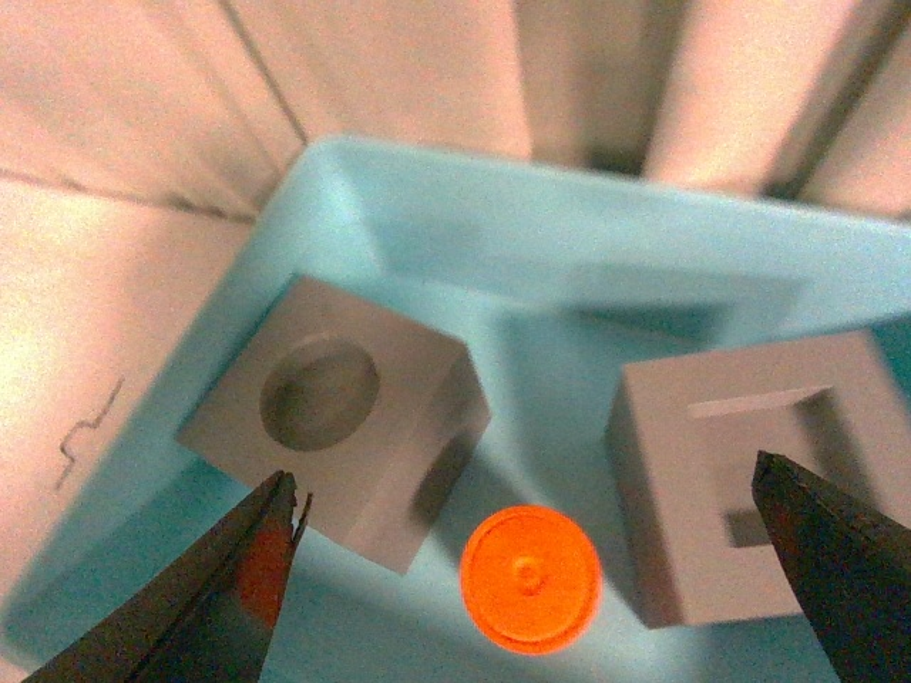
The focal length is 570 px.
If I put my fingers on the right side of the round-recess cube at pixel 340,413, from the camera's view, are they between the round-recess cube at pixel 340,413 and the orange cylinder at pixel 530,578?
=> yes
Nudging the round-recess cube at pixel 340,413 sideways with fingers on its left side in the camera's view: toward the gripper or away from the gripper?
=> toward the gripper
